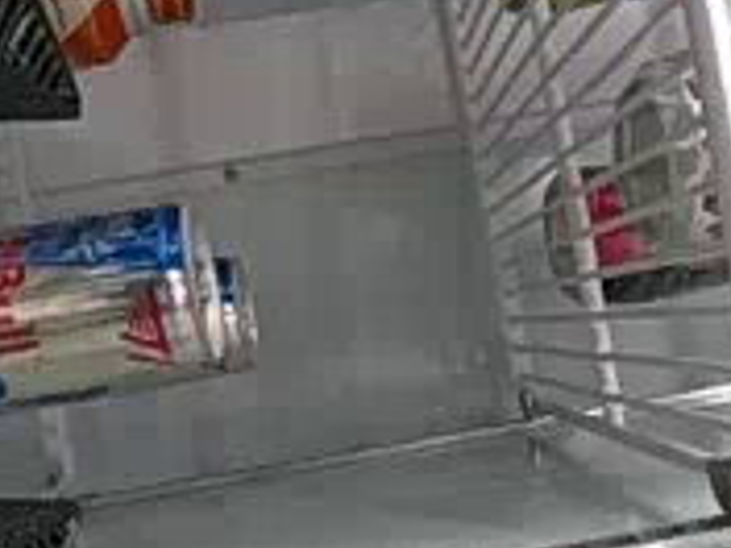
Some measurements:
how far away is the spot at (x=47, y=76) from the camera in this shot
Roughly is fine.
18 centimeters.
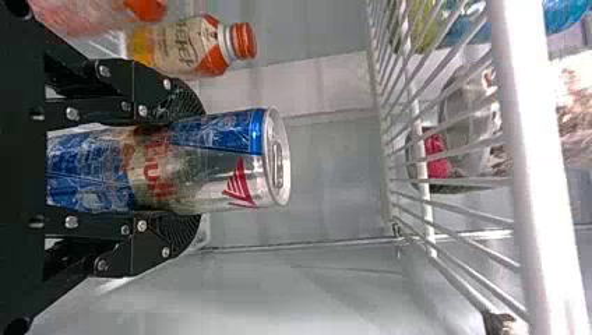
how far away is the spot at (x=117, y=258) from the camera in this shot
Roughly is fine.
12 centimeters.
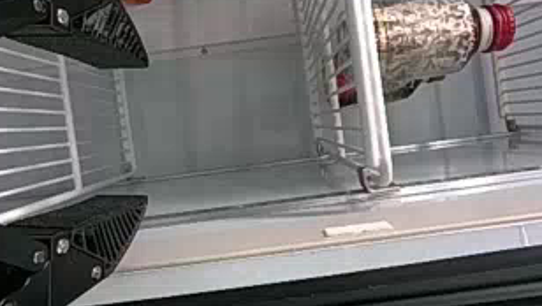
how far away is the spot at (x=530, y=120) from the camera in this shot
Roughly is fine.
55 centimeters.
